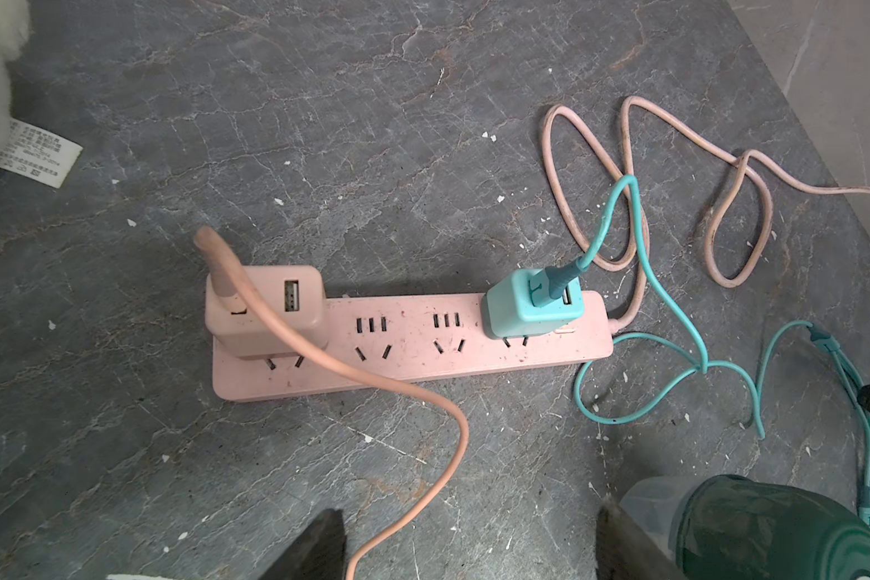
The hand-frame displacement from the fingertips to the teal plug cube at pixel (513, 317) is 0.9 in right, 0.2 in up and 4.1 in forward.
The left/right displacement of the pink power strip at pixel (413, 338) relative to the tool tip is 1.2 in left.
Measured along the approach axis, the fingertips are short of the pink power strip at pixel (413, 338) by 4.6 in.
